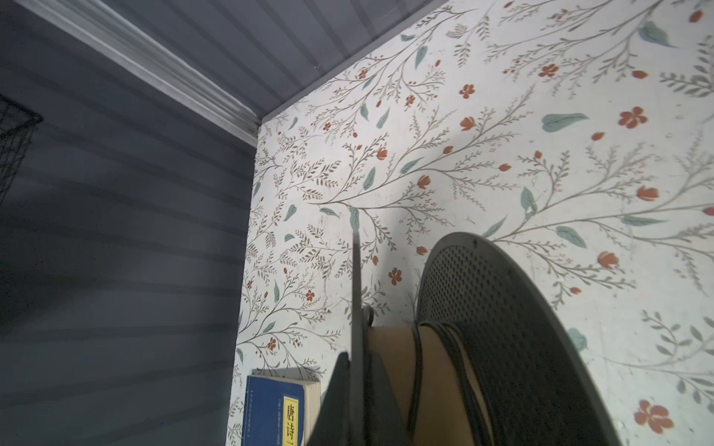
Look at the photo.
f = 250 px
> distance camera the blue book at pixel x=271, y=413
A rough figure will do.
Around 12 in
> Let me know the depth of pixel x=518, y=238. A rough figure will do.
Around 9 in
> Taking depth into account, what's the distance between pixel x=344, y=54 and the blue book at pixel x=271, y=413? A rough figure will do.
Around 21 in
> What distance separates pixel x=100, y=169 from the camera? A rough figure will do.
Around 14 in
